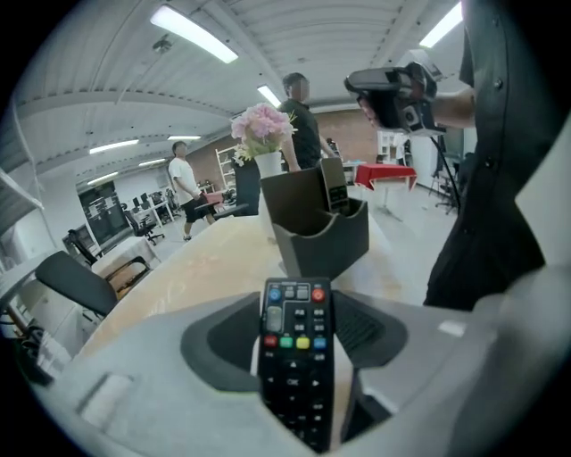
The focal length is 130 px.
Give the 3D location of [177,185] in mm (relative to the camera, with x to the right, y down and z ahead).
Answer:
(-1665, -597, 1543)

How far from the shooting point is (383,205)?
2440 mm

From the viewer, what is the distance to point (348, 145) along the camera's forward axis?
3.993 m

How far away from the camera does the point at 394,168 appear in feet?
4.760

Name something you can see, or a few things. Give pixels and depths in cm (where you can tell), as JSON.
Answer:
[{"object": "black remote control", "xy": [295, 375]}, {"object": "holder", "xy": [322, 236], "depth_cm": 17.2}]

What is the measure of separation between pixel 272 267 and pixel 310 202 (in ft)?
0.473

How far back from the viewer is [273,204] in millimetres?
183

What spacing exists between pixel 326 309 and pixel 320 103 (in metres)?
5.259

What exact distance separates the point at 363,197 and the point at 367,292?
3.295 metres

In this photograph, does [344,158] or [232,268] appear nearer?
[232,268]

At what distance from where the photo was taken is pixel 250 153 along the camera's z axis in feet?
0.869

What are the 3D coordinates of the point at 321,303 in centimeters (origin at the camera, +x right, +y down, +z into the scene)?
(2.0, 5.4, 8.6)

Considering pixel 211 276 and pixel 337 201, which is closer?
pixel 337 201

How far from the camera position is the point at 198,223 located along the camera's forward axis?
9.775ft

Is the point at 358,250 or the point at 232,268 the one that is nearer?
the point at 358,250

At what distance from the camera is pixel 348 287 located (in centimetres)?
18.5

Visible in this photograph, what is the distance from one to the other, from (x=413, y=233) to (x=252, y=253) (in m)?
2.132

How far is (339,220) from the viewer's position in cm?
18.4
